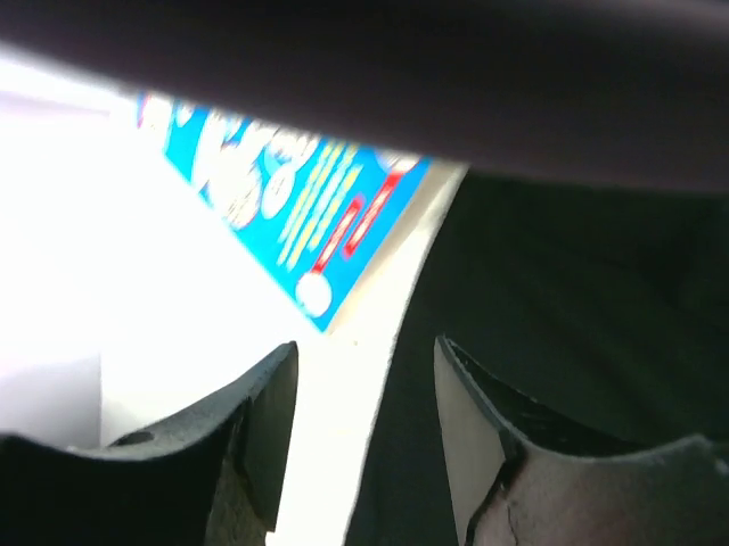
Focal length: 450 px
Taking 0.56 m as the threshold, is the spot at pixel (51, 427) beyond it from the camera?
no
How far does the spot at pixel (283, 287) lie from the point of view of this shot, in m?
0.250 m
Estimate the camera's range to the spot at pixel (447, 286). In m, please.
0.220 m
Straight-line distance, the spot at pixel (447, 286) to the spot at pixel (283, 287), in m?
0.092 m
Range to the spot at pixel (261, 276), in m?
0.293 m
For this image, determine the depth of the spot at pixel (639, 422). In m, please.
0.184 m
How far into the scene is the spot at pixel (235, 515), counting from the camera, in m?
0.079 m
